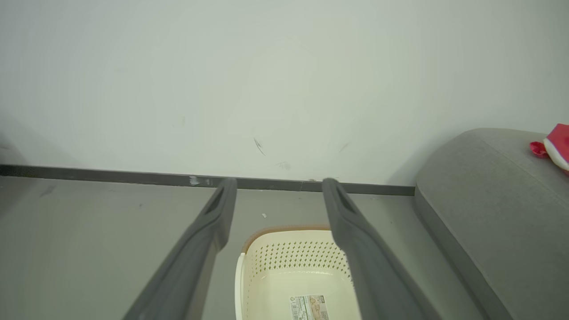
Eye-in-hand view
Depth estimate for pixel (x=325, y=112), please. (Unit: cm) Estimated at 57.8 cm.
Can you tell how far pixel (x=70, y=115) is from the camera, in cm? 53.4 cm or so.
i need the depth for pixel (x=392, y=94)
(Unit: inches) Estimated at 21.9 in.
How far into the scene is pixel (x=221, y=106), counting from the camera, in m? It's 0.550 m away.
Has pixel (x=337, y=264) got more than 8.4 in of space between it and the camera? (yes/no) yes
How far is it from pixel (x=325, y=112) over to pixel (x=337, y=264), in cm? Close to 37.7 cm.
